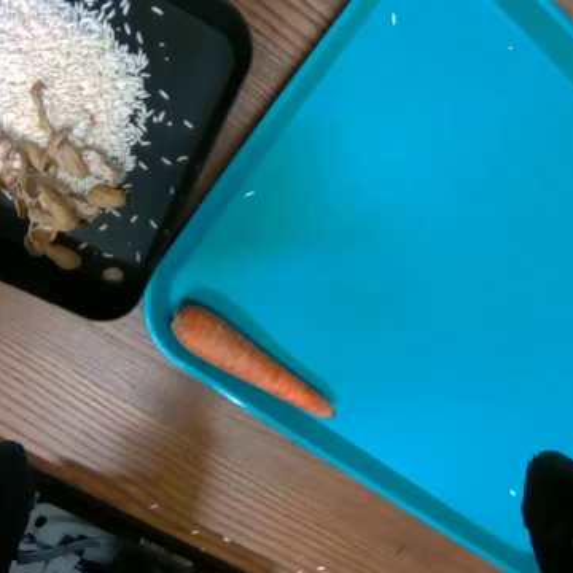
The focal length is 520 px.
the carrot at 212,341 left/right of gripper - left
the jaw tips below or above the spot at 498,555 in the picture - above
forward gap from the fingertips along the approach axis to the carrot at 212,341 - 203 mm
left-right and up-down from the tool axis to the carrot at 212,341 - left: 42 mm and down: 99 mm
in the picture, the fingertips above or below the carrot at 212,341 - below
